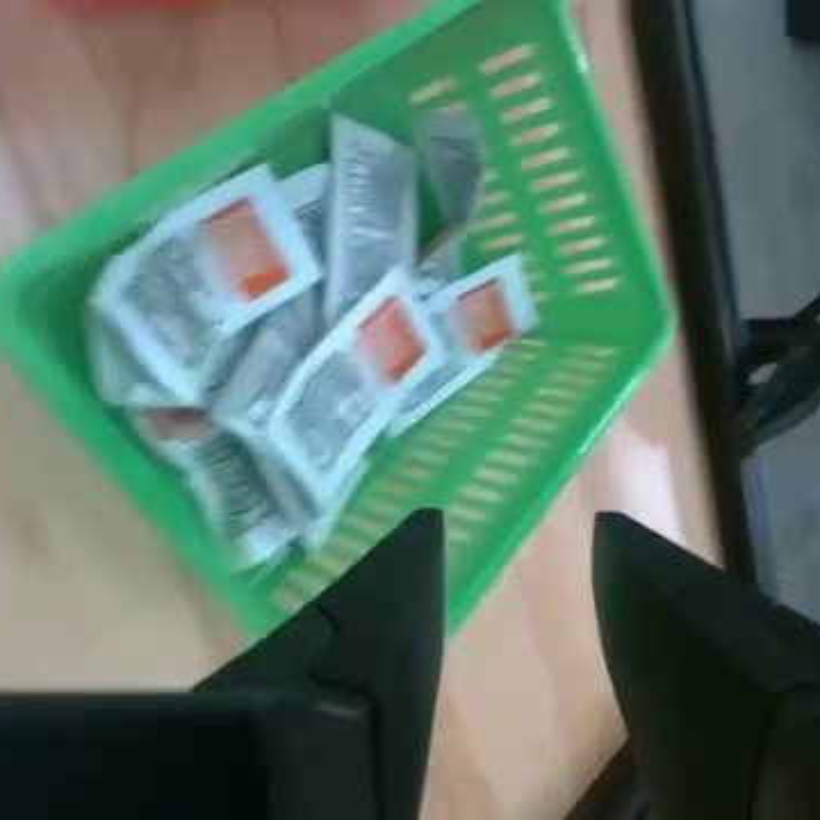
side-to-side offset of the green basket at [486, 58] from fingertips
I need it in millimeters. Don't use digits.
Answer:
Left by one millimetre
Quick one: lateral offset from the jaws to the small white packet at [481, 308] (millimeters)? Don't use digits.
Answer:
Left by one millimetre
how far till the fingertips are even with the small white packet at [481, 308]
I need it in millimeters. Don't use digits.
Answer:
One hundred thirty-one millimetres
